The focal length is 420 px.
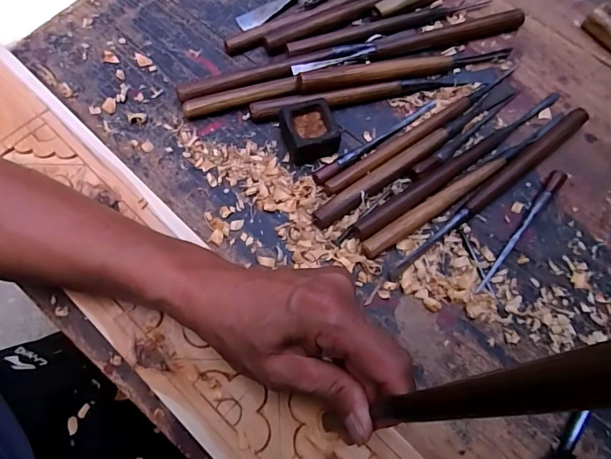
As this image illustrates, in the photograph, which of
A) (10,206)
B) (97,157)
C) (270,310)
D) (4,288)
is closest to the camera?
(270,310)

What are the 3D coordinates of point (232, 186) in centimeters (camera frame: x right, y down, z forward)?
(-6.6, -3.9, 38.3)

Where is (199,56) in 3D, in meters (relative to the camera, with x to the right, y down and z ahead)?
(-0.109, -0.178, 0.436)

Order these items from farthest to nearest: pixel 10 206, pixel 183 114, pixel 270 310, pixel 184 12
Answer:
pixel 184 12 > pixel 183 114 > pixel 10 206 > pixel 270 310

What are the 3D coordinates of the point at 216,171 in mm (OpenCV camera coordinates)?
(-81, -53, 386)

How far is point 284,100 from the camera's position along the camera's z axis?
401mm

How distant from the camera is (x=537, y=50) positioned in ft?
1.471

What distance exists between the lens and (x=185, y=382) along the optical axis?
30.0 cm

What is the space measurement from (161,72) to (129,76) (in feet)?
0.101

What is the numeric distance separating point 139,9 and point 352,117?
0.853 ft

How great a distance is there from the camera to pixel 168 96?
41.4cm

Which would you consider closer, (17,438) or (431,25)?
(17,438)

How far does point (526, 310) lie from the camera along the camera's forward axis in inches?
13.96

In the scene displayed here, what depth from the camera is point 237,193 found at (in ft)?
1.249

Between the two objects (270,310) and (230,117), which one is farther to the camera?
(230,117)

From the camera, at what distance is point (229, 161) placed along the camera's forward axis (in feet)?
1.283

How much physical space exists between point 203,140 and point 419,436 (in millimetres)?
310

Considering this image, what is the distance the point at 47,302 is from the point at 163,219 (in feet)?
0.373

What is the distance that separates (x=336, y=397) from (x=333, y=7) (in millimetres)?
388

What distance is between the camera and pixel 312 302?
22.9 centimetres

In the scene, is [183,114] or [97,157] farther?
[183,114]

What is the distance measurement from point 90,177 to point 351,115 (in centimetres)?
24.2

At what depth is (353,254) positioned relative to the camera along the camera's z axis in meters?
0.358
